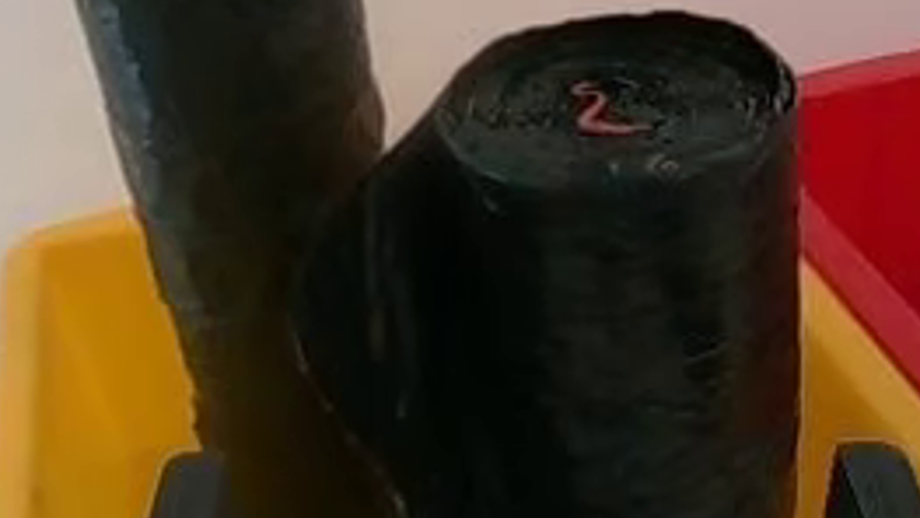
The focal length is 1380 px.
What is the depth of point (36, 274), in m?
0.343
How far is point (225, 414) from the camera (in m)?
0.258
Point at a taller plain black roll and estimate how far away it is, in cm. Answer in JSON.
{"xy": [554, 292], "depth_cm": 14.7}
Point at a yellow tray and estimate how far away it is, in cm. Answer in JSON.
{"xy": [92, 397], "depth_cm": 36.0}
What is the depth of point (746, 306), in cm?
15.2
